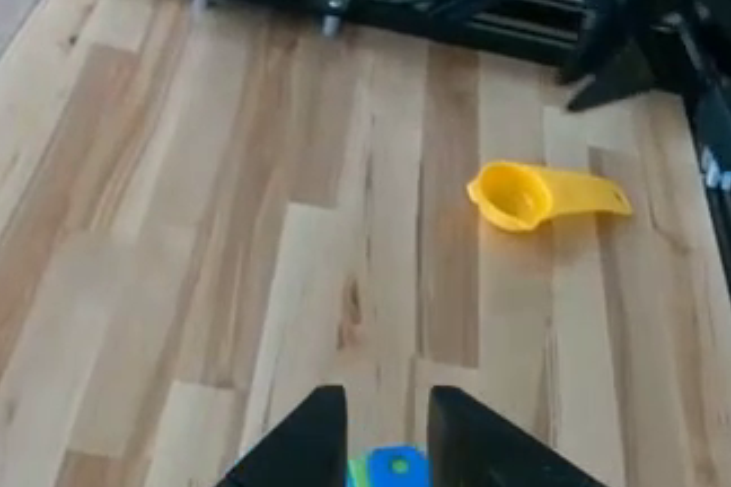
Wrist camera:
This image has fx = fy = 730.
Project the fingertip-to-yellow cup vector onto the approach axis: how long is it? ~406 millimeters
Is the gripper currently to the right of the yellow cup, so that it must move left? no
